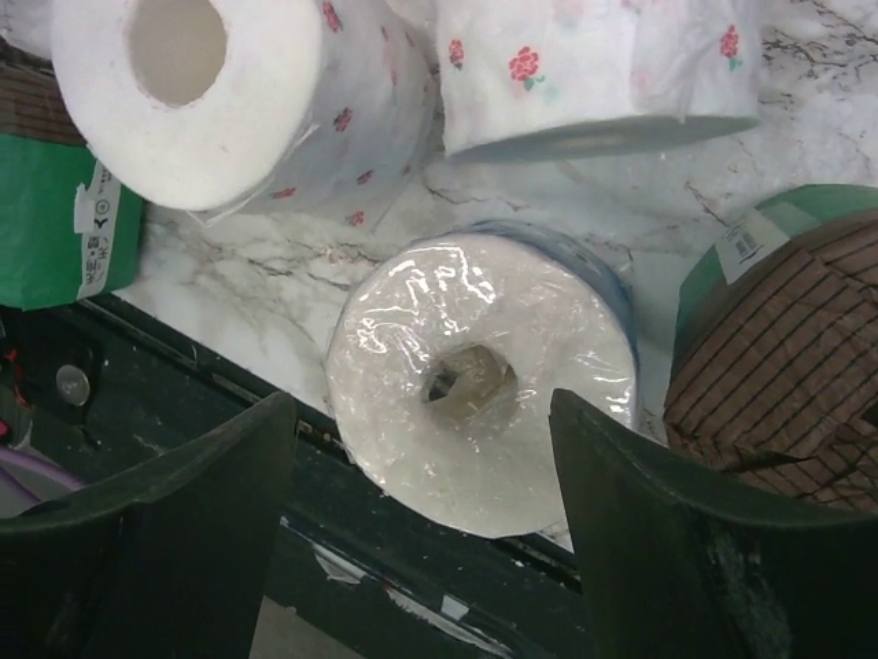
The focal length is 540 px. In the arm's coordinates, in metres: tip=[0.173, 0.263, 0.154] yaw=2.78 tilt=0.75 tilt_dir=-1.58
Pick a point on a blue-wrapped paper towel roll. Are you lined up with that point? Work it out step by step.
Blue-wrapped paper towel roll: pixel (491, 315)
Going straight down, the gripper lands at: (460, 370)
Error right in the picture ≈ 0.011 m
Error up in the picture ≈ 0.019 m
Picture right, in the arm's axes = (cos(yaw), sin(yaw)) = (cos(2.78), sin(2.78)) = (-0.935, 0.354)
Picture up, in the arm's axes = (-sin(yaw), cos(yaw)) = (-0.354, -0.935)
Move = error right × picture right + error up × picture up = 0.011 × (-0.935, 0.354) + 0.019 × (-0.354, -0.935) = (-0.017, -0.014) m
Goal = tip + move = (0.173, 0.263) + (-0.017, -0.014) = (0.156, 0.249) m
Length of the move = √((-0.017)² + (-0.014)²) = 0.022 m
Lined up (within 0.02 m)? 0.022 ≥ 0.02, so no
